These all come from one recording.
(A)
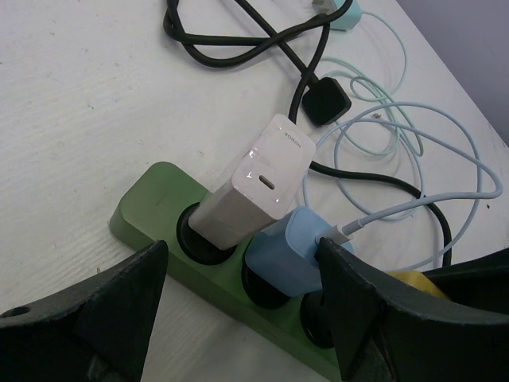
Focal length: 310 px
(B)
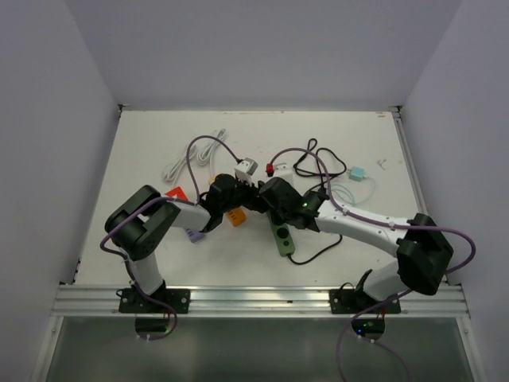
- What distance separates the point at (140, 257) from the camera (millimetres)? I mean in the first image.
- 115 millimeters
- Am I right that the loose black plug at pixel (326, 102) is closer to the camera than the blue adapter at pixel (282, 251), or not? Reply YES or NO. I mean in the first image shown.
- NO
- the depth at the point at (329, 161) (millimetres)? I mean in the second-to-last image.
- 284 millimeters
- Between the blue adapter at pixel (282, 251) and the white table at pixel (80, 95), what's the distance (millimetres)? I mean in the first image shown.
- 162 millimeters
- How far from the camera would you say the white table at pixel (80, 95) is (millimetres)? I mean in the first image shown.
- 196 millimeters
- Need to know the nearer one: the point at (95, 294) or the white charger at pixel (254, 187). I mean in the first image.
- The point at (95, 294)
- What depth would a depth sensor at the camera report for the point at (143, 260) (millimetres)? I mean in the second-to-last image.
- 114 millimeters
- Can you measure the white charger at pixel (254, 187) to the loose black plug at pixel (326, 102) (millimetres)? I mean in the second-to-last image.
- 175 millimeters
